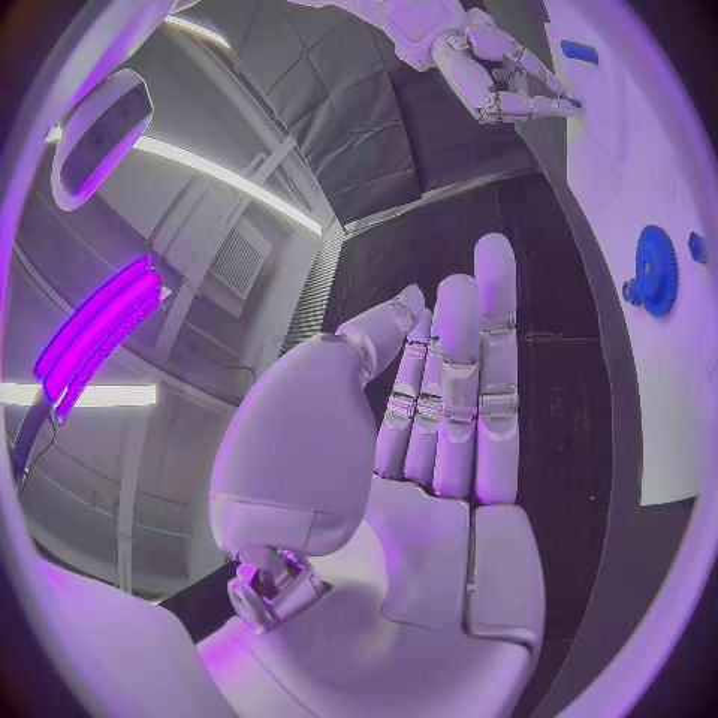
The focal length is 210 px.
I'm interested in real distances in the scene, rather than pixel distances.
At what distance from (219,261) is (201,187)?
0.61 m

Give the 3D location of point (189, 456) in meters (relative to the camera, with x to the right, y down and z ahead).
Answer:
(-1.381, 0.614, 1.194)

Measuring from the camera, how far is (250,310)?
5.688ft

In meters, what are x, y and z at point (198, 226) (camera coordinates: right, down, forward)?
(-1.405, -0.921, 1.248)

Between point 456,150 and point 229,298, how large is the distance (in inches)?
76.55

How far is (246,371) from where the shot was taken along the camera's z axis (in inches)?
63.37

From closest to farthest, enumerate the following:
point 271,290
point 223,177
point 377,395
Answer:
point 377,395 < point 223,177 < point 271,290

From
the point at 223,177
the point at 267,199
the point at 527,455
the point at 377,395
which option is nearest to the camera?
the point at 527,455

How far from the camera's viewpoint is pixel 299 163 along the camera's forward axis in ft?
6.76

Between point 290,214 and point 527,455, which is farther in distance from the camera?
point 290,214

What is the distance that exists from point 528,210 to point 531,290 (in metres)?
0.37

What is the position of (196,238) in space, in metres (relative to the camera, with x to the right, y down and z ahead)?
(-1.395, -0.826, 1.248)

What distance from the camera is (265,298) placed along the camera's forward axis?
6.030 ft

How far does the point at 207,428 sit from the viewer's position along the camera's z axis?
1.38 m

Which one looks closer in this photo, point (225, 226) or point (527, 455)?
point (527, 455)

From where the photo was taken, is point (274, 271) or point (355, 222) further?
point (274, 271)

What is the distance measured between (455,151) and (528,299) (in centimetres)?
75.7

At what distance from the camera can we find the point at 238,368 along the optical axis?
1.62 m

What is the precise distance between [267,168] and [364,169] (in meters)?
1.45

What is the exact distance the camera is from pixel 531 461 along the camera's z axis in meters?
0.47

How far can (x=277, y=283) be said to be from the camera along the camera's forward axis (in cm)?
192.9

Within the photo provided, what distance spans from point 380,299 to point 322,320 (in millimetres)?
409

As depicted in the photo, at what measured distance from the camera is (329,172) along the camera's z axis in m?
1.09
